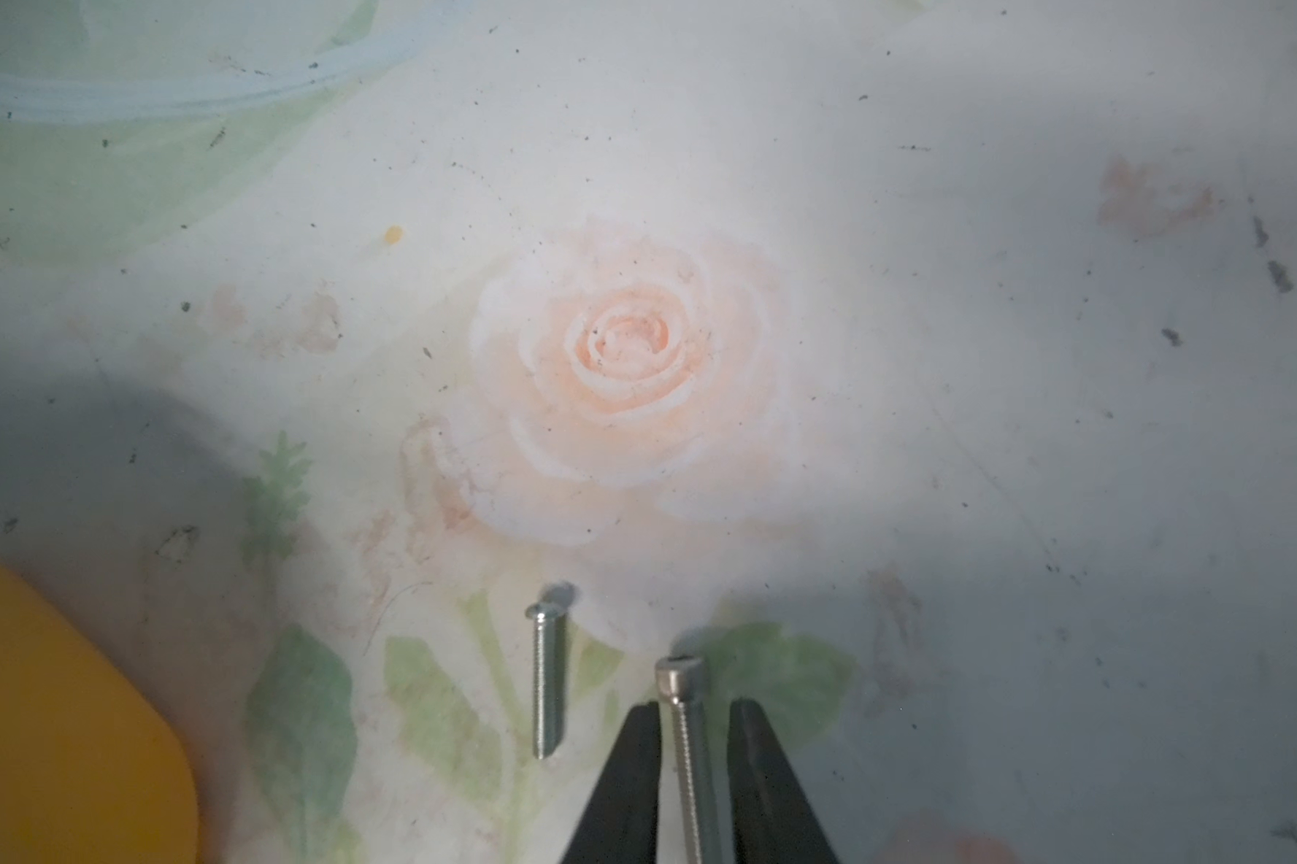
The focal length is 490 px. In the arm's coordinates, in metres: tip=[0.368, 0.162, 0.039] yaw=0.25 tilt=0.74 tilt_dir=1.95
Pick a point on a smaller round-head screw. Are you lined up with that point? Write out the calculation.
Smaller round-head screw: pixel (547, 678)
Going straight down, the gripper lands at: (696, 695)
Gap right in the image ≈ -0.039 m
Gap up in the image ≈ 0.002 m
Image right, in the arm's axes = (cos(yaw), sin(yaw)) = (cos(0.25), sin(0.25)) = (0.969, 0.247)
Image up, in the arm's axes = (-sin(yaw), cos(yaw)) = (-0.247, 0.969)
Move = gap right × image right + gap up × image up = -0.039 × (0.969, 0.247) + 0.002 × (-0.247, 0.969) = (-0.038, -0.008) m
Goal = tip + move = (0.368, 0.162) + (-0.038, -0.008) = (0.330, 0.154) m
Distance to move = √((-0.038)² + (-0.008)²) = 0.039 m
Lined up (within 0.02 m)? 0.039 ≥ 0.02, so no
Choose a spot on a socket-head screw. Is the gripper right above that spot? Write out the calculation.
Socket-head screw: pixel (682, 685)
Going straight down, the gripper lands at: (696, 695)
Gap right in the image ≈ -0.004 m
Gap up in the image ≈ 0.002 m
Image right, in the arm's axes = (cos(yaw), sin(yaw)) = (cos(0.25), sin(0.25)) = (0.969, 0.247)
Image up, in the arm's axes = (-sin(yaw), cos(yaw)) = (-0.247, 0.969)
Move = gap right × image right + gap up × image up = -0.004 × (0.969, 0.247) + 0.002 × (-0.247, 0.969) = (-0.004, 0.001) m
Goal = tip + move = (0.368, 0.162) + (-0.004, 0.001) = (0.364, 0.163) m
Distance to move = √((-0.004)² + 0.001²) = 0.004 m
Lined up (within 0.02 m)? 0.004 < 0.02, so yes
